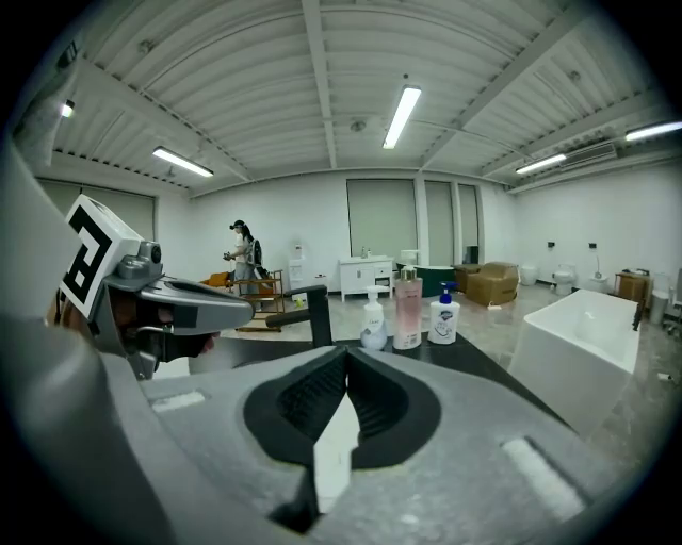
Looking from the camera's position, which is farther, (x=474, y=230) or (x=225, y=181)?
(x=474, y=230)

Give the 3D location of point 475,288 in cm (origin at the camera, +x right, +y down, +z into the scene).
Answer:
(228.7, 37.3, 238.7)

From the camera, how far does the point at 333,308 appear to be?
2.803 m

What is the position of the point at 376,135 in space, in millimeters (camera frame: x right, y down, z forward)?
(517, -2209, 2235)

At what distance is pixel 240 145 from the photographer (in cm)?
202.5

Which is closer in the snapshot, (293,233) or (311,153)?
(311,153)

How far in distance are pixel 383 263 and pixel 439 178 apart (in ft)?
8.451

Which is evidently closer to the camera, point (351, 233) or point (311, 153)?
point (311, 153)

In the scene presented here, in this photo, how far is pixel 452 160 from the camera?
9.214 ft

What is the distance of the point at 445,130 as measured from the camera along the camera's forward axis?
1.904 metres

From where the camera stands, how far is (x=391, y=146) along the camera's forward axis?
2073 mm

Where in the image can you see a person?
(244, 256)

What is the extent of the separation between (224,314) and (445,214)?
4.447 meters

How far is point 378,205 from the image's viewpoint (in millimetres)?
3443

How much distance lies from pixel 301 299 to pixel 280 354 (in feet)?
8.710

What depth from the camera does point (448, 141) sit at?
1.959m

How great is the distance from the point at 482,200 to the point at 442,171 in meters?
1.327

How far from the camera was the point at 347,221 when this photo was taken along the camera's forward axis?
333.9 cm
